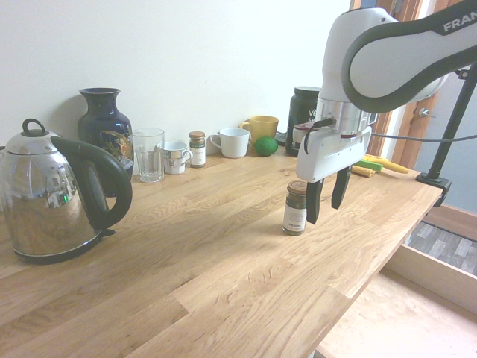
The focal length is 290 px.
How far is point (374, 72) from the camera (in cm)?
33.2
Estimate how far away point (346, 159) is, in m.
0.536
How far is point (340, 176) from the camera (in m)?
0.582
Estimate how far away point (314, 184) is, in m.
0.511
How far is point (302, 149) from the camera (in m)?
0.468
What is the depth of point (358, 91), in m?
0.353
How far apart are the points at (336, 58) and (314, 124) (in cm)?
10.6
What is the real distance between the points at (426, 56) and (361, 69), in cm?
6.5
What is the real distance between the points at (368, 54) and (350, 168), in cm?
28.4
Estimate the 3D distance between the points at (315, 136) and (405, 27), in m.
0.182
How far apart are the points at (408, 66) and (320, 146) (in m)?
0.166
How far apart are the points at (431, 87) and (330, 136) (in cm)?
14.6
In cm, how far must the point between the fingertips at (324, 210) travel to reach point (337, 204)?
4.1
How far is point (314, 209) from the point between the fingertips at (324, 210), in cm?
5.8
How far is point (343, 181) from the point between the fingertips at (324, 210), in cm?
6.9
